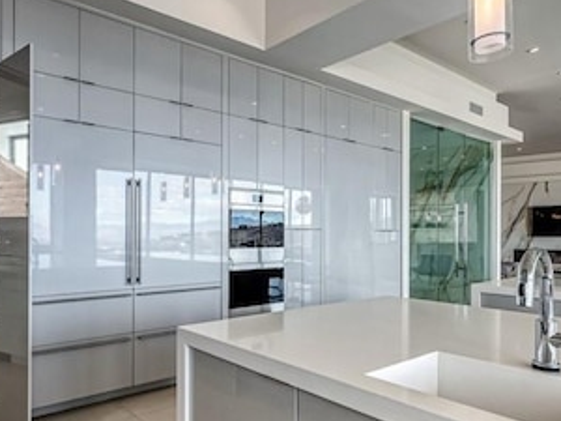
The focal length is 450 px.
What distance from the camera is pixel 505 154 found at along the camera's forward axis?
1267 centimetres

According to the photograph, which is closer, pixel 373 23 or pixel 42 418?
pixel 42 418

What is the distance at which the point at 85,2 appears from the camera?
295 centimetres

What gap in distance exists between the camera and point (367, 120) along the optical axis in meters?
5.73

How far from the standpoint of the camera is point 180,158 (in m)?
3.59

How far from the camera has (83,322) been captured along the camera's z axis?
9.46ft

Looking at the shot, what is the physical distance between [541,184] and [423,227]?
7646 millimetres

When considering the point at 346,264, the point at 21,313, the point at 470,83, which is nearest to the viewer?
the point at 21,313

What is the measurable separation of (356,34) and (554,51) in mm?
2991

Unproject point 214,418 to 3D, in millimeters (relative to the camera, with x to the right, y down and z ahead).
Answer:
(-242, 721, 1485)

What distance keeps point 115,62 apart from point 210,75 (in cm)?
92

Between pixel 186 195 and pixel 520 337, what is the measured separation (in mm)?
2503

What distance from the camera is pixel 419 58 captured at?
591 centimetres

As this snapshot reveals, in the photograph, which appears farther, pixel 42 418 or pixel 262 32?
pixel 262 32

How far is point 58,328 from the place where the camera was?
2744 millimetres

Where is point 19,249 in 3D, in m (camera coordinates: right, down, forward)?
(-1.54, 0.23, 2.34)

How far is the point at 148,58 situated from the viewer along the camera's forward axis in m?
3.41

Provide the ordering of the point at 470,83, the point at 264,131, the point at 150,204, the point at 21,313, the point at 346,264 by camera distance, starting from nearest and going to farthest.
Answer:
the point at 21,313 → the point at 150,204 → the point at 264,131 → the point at 346,264 → the point at 470,83

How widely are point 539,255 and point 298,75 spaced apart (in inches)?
139

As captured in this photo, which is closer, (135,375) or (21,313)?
(21,313)

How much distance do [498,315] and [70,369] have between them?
2.54m

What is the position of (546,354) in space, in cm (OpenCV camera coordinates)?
(70, 41, 142)

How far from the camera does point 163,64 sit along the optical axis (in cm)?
352
